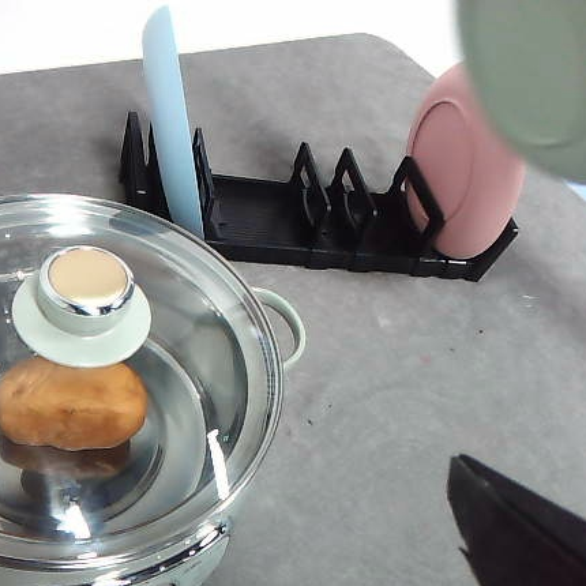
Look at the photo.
Operator: Compare the depth of the potato located at (66, 408) and the lid knob located at (81, 312); which is closer to the camera?
Robot: The lid knob.
Operator: For a 3 centimetres opening, is the lid knob located at (81, 312) narrow enough? True or false?
Robot: False.
